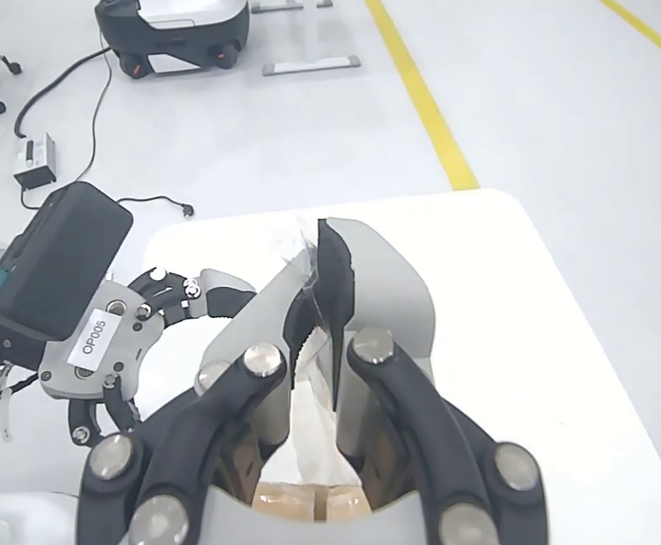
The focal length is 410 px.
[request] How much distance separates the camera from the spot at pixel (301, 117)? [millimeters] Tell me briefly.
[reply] The range from the camera to the spot at pixel (301, 117) is 1622 millimeters.
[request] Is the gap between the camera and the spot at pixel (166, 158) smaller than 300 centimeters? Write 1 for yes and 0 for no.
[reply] 1
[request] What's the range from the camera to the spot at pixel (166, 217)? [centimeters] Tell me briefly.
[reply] Measured from the camera, the spot at pixel (166, 217) is 137.1 centimeters away.
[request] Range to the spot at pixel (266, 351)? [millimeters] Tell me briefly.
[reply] The spot at pixel (266, 351) appears at a camera distance of 88 millimeters.
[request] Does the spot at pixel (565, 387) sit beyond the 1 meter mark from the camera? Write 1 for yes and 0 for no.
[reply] 0
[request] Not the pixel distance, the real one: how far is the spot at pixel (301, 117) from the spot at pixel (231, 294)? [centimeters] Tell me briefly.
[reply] The distance from the spot at pixel (301, 117) to the spot at pixel (231, 294) is 149.8 centimeters.
